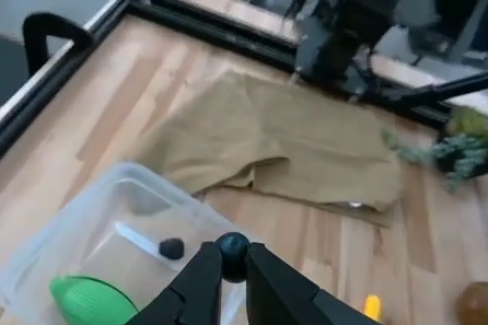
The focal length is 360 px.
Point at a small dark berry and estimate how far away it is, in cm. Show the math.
Location: (232, 245)
Edge pixels: (231, 232), (231, 282)
Size in pixels = 282 - 232 = 50 px
Physical size ~ 1.5 cm
Depth = focal length * physical size / size in pixels = 360 * 1.5 / 50 = 10.8 cm
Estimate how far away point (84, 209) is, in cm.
38.6
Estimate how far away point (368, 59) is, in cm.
60.4
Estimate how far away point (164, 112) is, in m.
0.502
